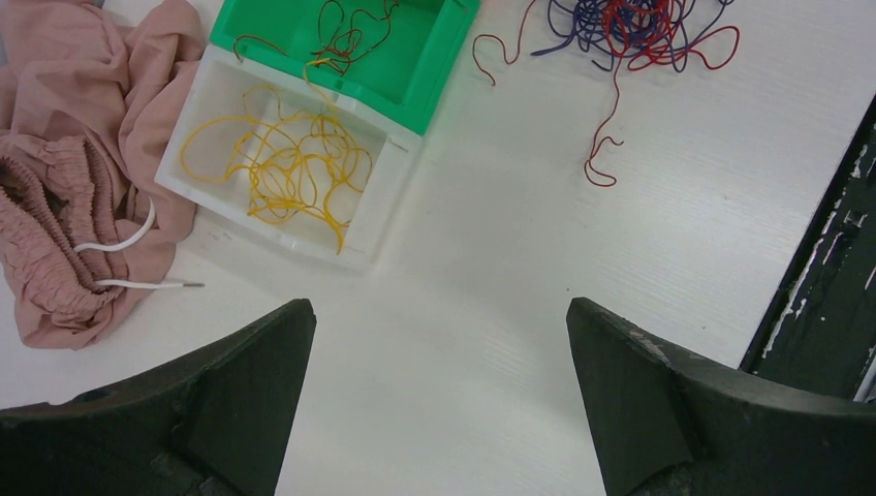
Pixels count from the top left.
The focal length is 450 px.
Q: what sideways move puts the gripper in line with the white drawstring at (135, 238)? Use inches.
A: left: 10.7
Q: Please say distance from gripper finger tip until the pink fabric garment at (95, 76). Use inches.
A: 17.4
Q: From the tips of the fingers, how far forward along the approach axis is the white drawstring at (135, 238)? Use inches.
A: 7.1
